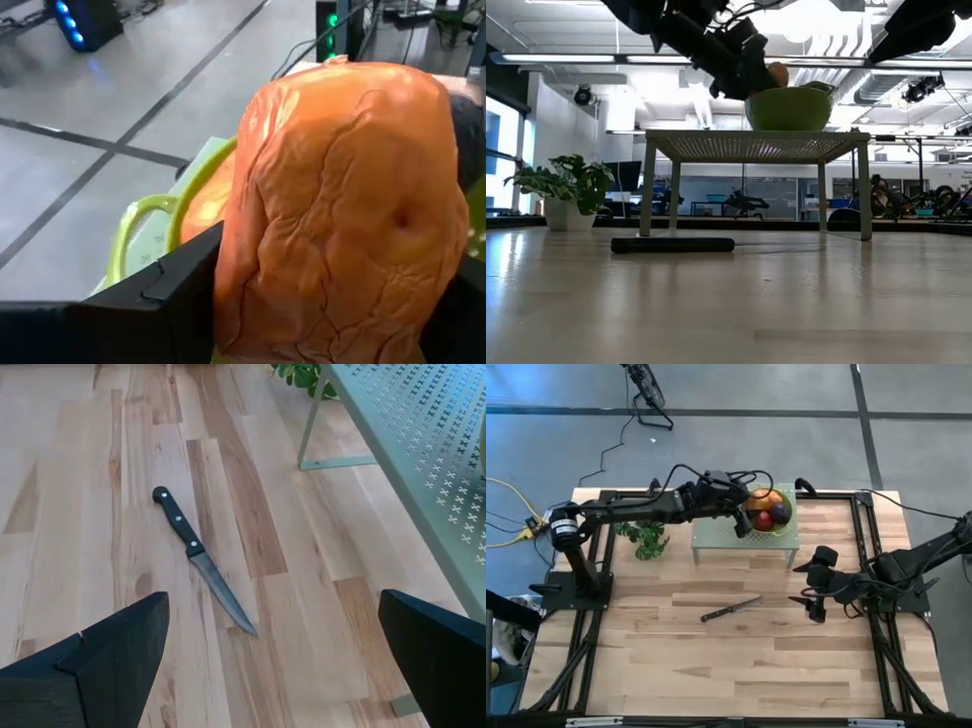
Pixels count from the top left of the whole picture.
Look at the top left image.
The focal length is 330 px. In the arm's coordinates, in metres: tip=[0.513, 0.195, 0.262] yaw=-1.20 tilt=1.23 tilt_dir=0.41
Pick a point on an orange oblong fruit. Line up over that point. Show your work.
Orange oblong fruit: at (349, 192)
Going straight down, the gripper lands at: (311, 242)
Error right in the picture ≈ 0.008 m
Error up in the picture ≈ -0.024 m (measured in the arm's xy plane; from this camera angle, the point appears above the landing spot)
Picture right, in the arm's axes = (cos(yaw), sin(yaw)) = (cos(-1.20), sin(-1.20)) = (0.362, -0.932)
Picture up, in the arm's axes = (-sin(yaw), cos(yaw)) = (0.932, 0.362)
Move = error right · picture right + error up · picture up = 0.008 · (0.362, -0.932) + (-0.024) · (0.932, 0.362) = (-0.019, -0.016) m
New position = tip + move = (0.513, 0.195) + (-0.019, -0.016) = (0.494, 0.179) m
Distance to move = √((-0.019)² + (-0.016)²) = 0.025 m
Lined up to begin with (within 0.02 m)? 0.025 ≥ 0.02, so no
